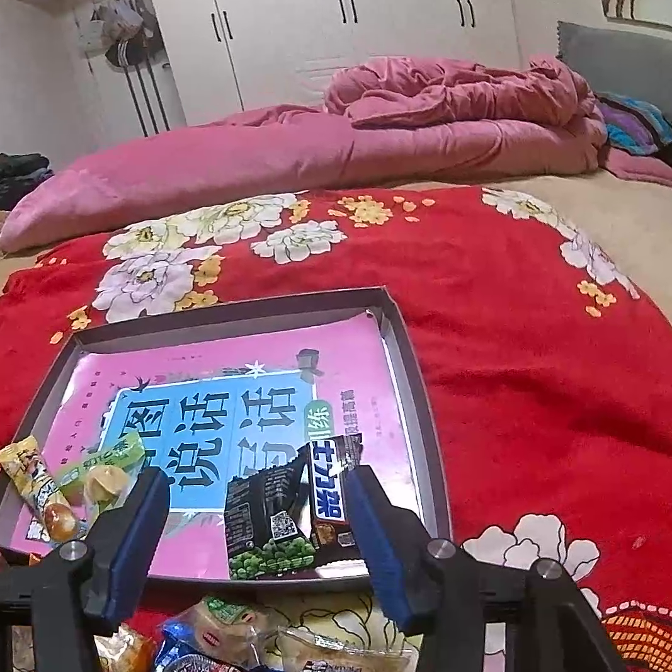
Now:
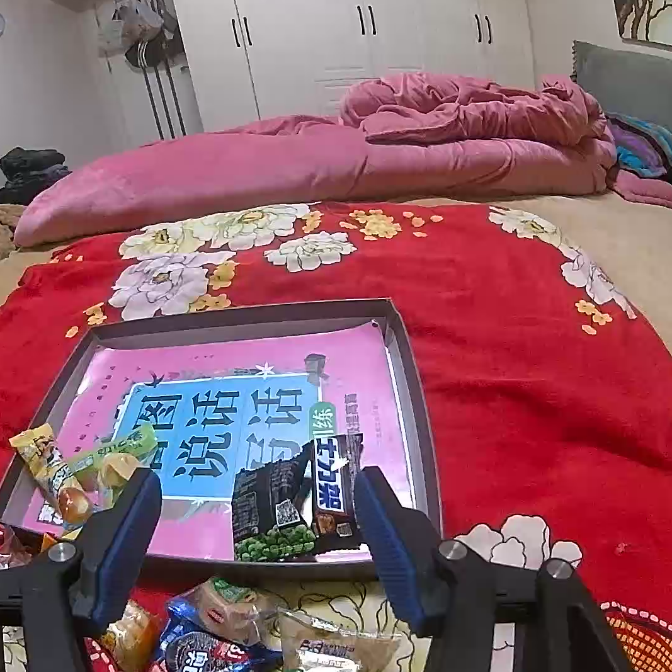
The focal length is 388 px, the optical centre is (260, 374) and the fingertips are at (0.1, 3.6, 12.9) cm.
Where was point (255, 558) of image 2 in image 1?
[251, 573]
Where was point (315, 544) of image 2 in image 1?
[315, 557]
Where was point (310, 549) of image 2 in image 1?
[310, 563]
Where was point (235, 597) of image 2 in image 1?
[231, 618]
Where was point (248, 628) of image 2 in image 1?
[246, 651]
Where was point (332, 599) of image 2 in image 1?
[336, 614]
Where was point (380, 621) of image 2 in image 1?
[388, 637]
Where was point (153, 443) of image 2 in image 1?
[140, 452]
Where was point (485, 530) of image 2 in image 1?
[497, 533]
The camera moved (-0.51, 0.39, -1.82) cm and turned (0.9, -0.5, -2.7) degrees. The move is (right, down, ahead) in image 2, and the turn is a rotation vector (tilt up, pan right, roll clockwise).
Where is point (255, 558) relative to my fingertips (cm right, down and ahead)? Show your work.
In image 1: (251, 573)
Lens distortion: too large to triangulate
Depth by eye ≈ 20.4 cm
Right of the camera ≈ -0.3 cm
Down from the camera ≈ 10.5 cm
Offset = (right, down, depth) - fingertips = (-0.3, 10.5, 20.4) - (0.1, 3.6, 12.9) = (-0.4, 6.9, 7.5) cm
If I closed now, would that point be between the fingertips? no
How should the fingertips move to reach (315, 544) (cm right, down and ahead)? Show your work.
In image 1: (315, 557)
Lens distortion: too large to triangulate
Depth by eye ≈ 19.4 cm
Right of the camera ≈ 3.0 cm
Down from the camera ≈ 9.2 cm
Offset = (right, down, depth) - fingertips = (3.0, 9.2, 19.4) - (0.1, 3.6, 12.9) = (2.9, 5.6, 6.5) cm
If I closed now, would that point be between the fingertips? no
